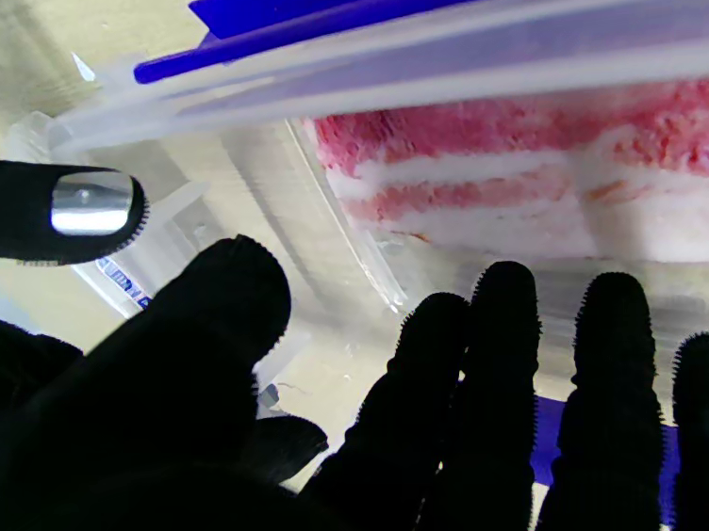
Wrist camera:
- depth to the surface at <549, 182>: 13 centimeters
- camera depth of the surface at <99, 51>: 20 centimeters
- the surface at <247, 195> distance from lens: 21 centimeters
- distance between the surface at <500, 236> and the surface at <331, 1>: 8 centimeters
- far object the surface at <500, 236> vs the surface at <705, 287>: The surface at <500, 236>
- the surface at <683, 309> observed depth: 13 centimeters
- point-to-point distance the surface at <705, 287>–the surface at <683, 309>: 1 centimeter
- depth to the surface at <331, 1>: 13 centimeters
